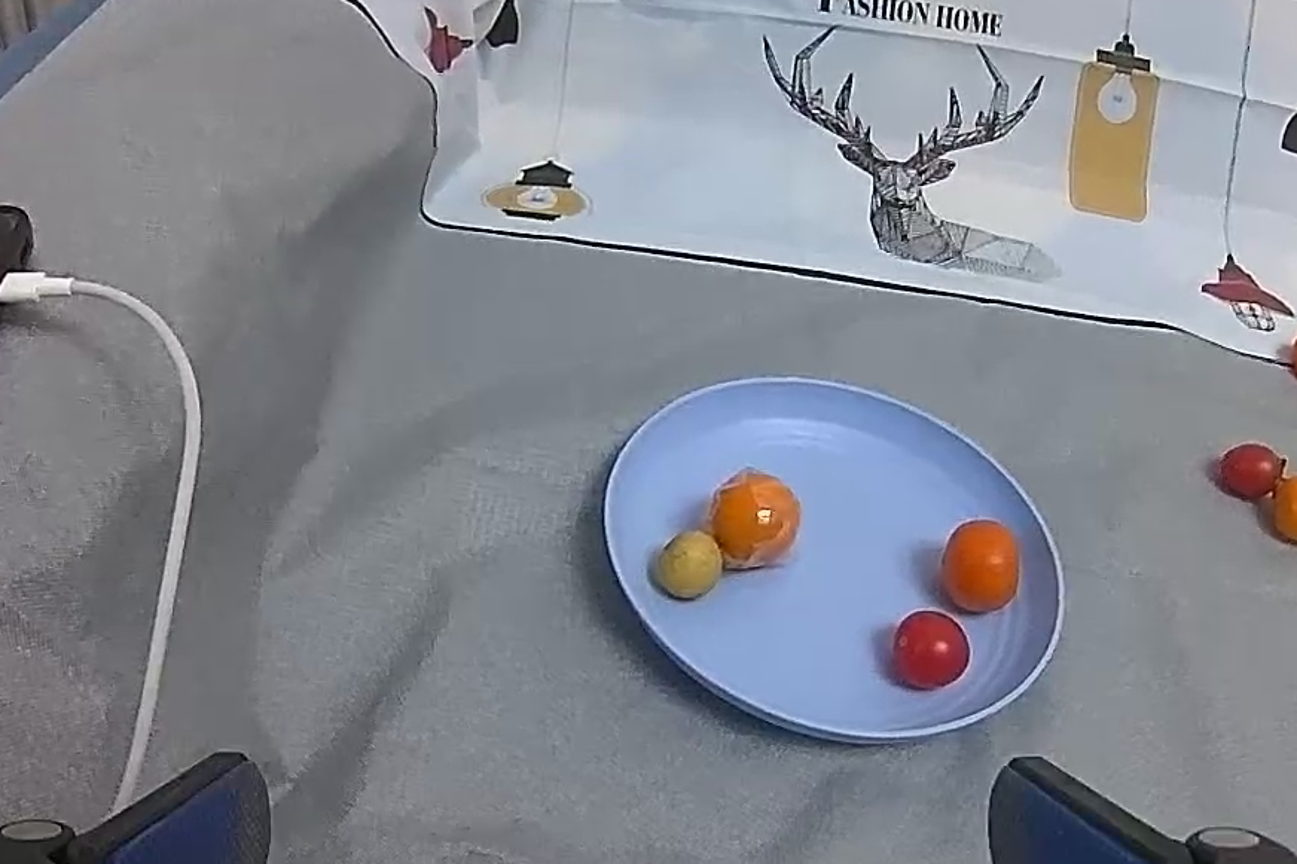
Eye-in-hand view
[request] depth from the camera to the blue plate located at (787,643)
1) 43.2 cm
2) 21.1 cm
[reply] 1) 43.2 cm
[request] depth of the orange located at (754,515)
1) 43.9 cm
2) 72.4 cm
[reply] 1) 43.9 cm
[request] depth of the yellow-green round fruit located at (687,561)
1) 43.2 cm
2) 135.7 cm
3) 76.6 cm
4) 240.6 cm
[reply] 1) 43.2 cm
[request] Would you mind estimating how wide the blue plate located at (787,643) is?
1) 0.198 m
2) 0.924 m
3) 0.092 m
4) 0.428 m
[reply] 1) 0.198 m
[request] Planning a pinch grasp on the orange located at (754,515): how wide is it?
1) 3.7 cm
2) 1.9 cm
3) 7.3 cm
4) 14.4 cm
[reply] 1) 3.7 cm
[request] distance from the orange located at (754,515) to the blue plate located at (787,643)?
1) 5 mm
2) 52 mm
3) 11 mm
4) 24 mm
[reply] 2) 52 mm
